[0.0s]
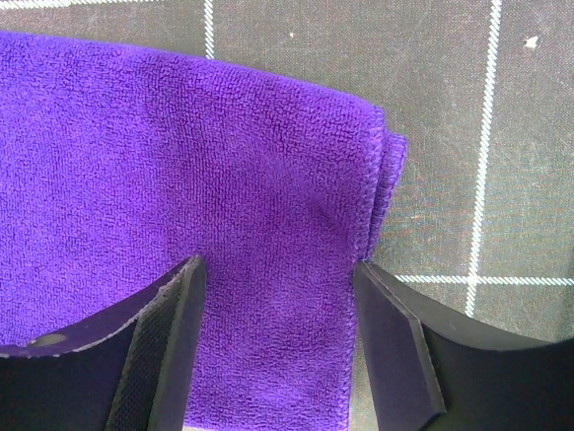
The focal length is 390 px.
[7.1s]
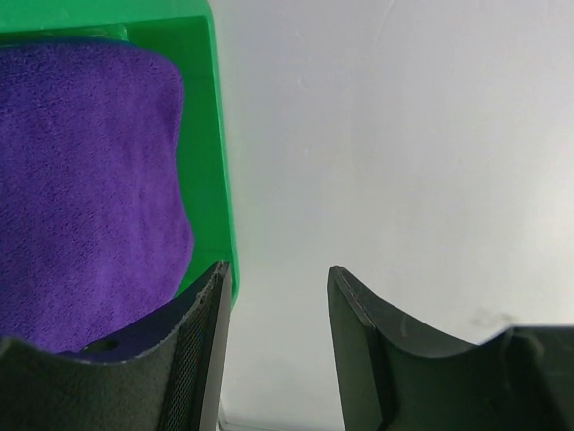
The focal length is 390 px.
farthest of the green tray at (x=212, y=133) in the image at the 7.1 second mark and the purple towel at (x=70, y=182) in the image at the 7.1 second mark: The green tray
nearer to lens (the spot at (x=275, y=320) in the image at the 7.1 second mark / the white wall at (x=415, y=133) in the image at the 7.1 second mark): The white wall at (x=415, y=133) in the image at the 7.1 second mark
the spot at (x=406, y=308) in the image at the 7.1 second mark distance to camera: 38.1 centimetres
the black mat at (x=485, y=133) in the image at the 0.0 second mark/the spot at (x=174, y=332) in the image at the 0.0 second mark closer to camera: The spot at (x=174, y=332) in the image at the 0.0 second mark
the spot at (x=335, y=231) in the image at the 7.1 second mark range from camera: 34.8 centimetres
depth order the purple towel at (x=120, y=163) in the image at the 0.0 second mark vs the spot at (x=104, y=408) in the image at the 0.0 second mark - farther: The purple towel at (x=120, y=163) in the image at the 0.0 second mark
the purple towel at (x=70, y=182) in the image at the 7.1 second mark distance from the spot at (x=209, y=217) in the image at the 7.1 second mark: 18.5 centimetres
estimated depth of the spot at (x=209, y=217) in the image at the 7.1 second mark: 32.9 centimetres
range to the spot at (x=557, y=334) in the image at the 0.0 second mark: 15.4 centimetres
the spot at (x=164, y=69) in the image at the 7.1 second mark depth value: 20.6 centimetres
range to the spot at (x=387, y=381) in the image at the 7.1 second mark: 6.4 centimetres
